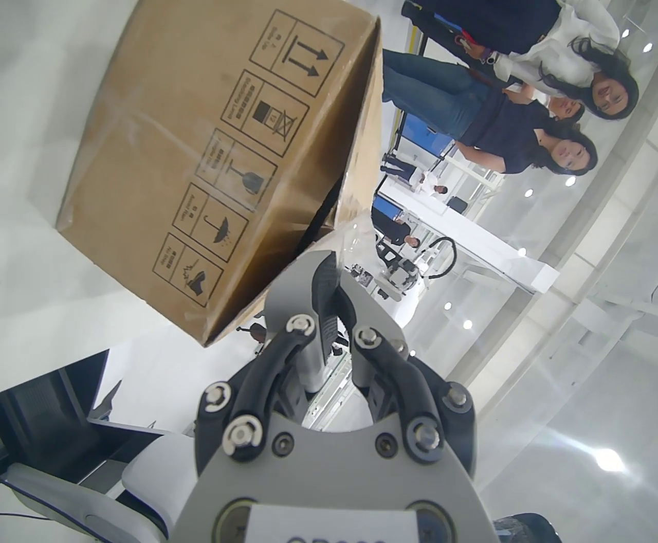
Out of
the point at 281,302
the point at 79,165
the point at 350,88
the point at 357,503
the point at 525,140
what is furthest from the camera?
the point at 525,140

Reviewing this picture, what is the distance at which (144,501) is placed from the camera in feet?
1.417

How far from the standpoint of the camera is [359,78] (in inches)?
5.62

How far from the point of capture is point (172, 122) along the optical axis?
154mm

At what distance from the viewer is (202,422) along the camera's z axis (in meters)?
0.066

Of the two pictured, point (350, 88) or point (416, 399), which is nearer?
point (416, 399)

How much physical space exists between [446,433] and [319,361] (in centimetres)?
4.7

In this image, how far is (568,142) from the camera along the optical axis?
1167 millimetres

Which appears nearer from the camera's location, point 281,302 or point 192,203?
point 281,302

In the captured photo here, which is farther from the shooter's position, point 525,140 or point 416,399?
point 525,140

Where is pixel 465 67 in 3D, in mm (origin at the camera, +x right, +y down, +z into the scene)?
(734, -1144, 1296)

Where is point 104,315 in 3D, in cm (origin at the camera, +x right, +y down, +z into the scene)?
(-28.3, 5.4, 28.9)

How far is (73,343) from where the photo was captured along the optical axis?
0.877 feet

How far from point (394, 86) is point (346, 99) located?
163.8cm

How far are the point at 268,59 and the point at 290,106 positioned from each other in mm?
31

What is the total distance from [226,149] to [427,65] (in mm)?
1730

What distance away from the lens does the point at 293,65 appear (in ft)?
0.448

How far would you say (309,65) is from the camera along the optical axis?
135 mm

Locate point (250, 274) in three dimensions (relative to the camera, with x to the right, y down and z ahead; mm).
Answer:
(-59, 1, 174)

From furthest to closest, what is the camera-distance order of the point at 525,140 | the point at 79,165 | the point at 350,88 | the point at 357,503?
the point at 525,140 > the point at 79,165 > the point at 350,88 > the point at 357,503

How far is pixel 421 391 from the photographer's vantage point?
0.068m

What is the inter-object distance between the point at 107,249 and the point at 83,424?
0.859m

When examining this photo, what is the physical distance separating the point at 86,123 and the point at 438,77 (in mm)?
1705
